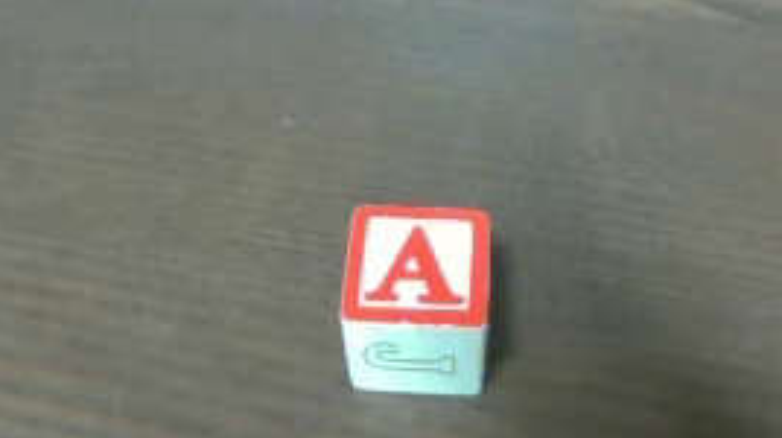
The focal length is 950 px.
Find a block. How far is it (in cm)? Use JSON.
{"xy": [412, 299], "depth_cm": 19.3}
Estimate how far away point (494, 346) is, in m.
0.224
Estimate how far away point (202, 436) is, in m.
0.209
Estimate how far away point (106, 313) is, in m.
0.224
